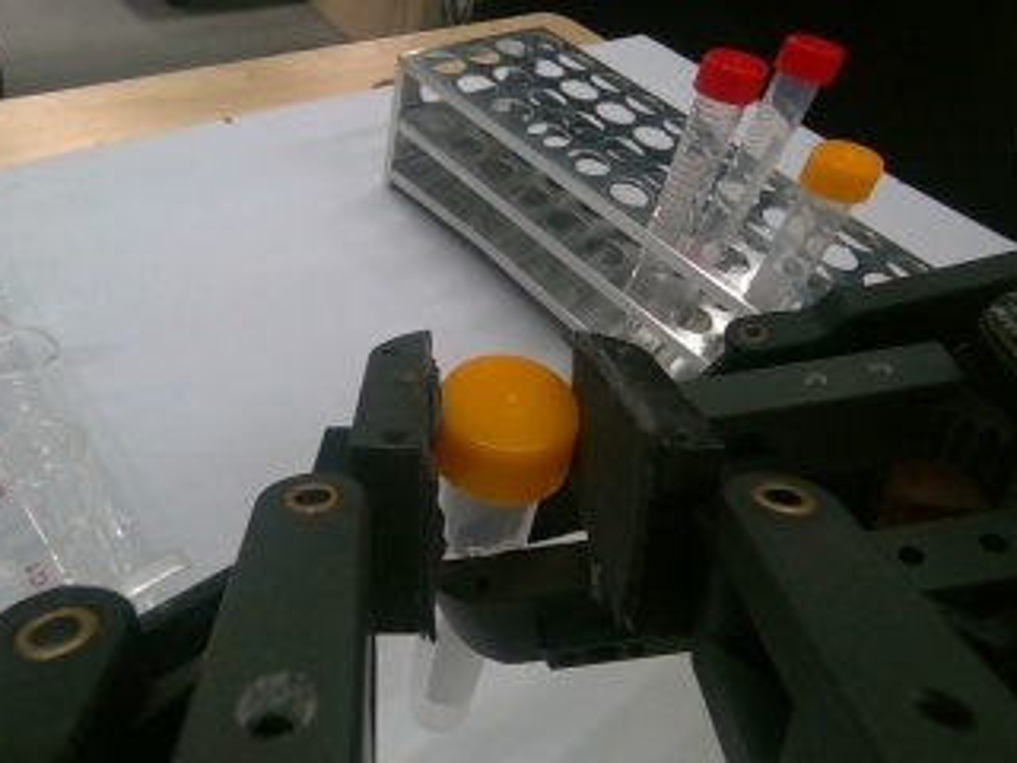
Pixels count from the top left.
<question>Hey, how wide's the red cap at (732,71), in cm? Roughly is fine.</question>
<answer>2cm or so.</answer>
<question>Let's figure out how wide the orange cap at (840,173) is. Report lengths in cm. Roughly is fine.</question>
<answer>I'd estimate 2cm.</answer>
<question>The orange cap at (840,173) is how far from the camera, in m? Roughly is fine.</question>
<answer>0.20m, roughly.</answer>
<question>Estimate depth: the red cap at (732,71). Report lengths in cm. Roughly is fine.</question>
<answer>Estimated at 22cm.</answer>
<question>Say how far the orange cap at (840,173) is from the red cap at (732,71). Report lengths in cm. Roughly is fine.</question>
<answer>Best guess: 5cm.</answer>
